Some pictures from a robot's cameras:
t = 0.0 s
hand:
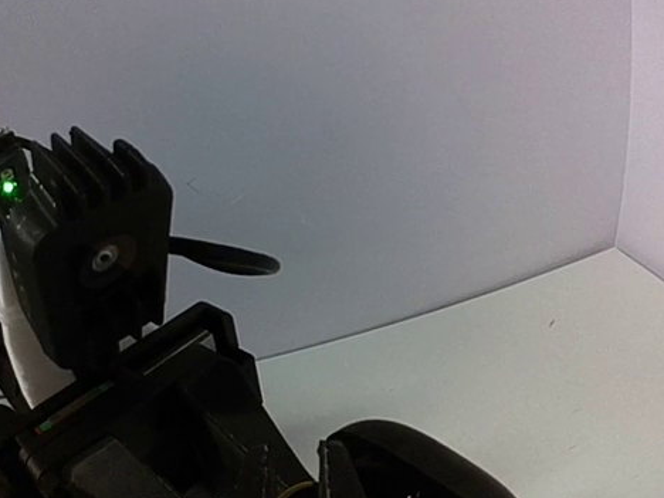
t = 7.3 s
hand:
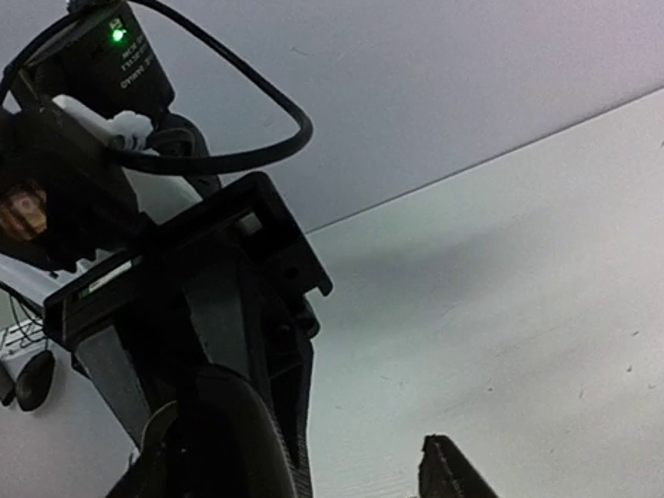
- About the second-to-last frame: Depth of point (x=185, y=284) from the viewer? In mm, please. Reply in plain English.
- Somewhere near 496 millimetres.
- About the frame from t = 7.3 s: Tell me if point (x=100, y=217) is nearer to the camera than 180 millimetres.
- yes
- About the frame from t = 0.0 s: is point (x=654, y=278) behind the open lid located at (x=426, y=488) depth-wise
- yes
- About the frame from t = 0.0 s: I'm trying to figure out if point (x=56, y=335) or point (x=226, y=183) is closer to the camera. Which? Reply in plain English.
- Point (x=56, y=335) is nearer the lens.
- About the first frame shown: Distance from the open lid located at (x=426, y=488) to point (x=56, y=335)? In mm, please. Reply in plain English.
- Roughly 86 millimetres in a straight line.
